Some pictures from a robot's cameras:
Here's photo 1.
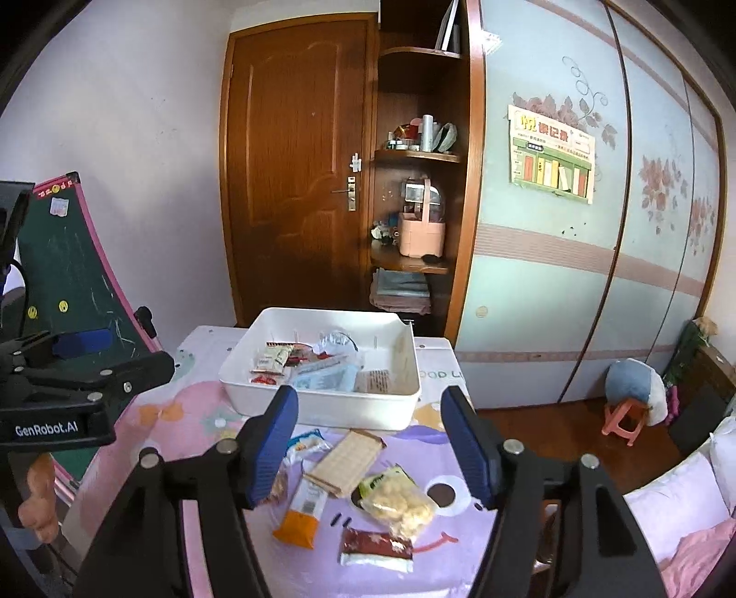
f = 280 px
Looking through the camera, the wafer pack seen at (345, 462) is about 13 inches away.
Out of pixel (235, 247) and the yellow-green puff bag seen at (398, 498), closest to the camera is the yellow-green puff bag seen at (398, 498).
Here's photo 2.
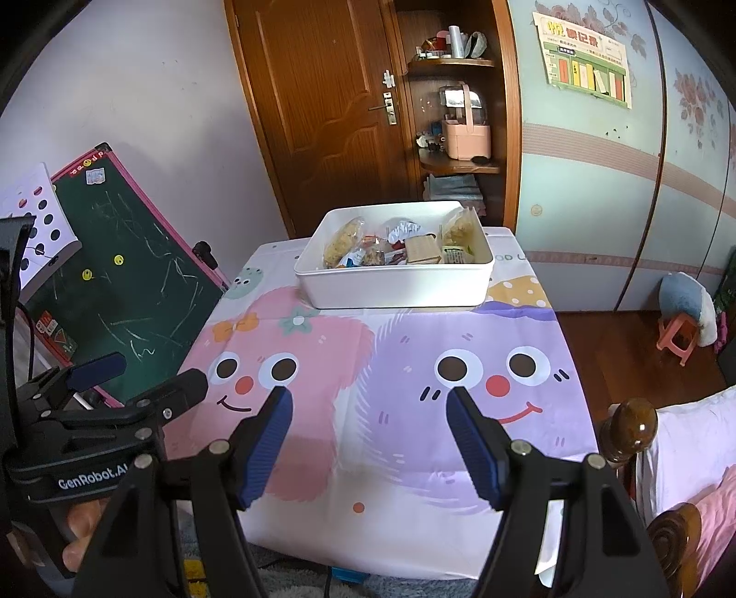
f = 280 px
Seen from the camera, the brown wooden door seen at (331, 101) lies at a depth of 47 inches.
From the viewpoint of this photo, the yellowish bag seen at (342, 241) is 20 inches away.
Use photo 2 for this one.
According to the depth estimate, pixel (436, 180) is 52 inches from the camera.
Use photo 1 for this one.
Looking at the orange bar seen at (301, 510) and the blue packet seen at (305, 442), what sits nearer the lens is the orange bar.
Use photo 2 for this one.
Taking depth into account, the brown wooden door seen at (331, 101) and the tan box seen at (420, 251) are 53 inches apart.
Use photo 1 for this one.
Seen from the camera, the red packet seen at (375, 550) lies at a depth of 9 inches.
